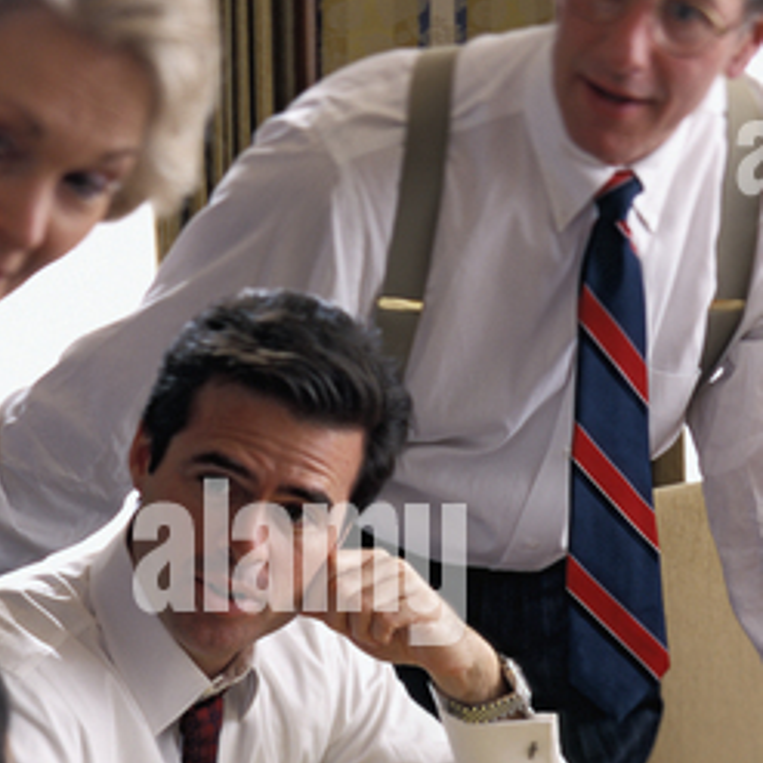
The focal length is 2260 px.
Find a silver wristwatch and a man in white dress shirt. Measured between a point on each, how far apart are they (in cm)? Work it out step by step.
Silver wristwatch: pixel (495, 708), depth ≈ 154.8 cm
Man in white dress shirt: pixel (276, 746), depth ≈ 154.7 cm
Difference in the image plane ≈ 15.2 cm
Depth difference = 154.8 - 154.7 = 0.1 cm
Distance = sqrt(difference in the image plane^2 + depth difference^2) = sqrt(15.2^2 + 0.1^2) = 15.2 cm
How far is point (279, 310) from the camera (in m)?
1.480
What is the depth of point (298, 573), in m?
1.441
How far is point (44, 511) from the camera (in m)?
1.568
